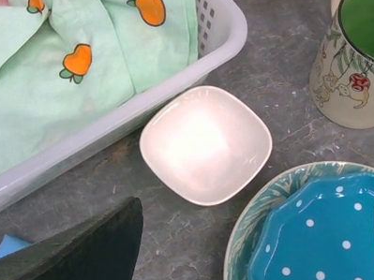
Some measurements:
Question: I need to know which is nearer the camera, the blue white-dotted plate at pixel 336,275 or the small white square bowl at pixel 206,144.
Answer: the blue white-dotted plate

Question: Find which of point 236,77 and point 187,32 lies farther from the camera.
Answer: point 236,77

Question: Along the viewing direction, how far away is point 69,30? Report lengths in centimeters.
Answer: 41.4 centimetres

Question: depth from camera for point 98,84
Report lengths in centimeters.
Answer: 39.6 centimetres

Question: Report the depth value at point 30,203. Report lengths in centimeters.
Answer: 39.0 centimetres

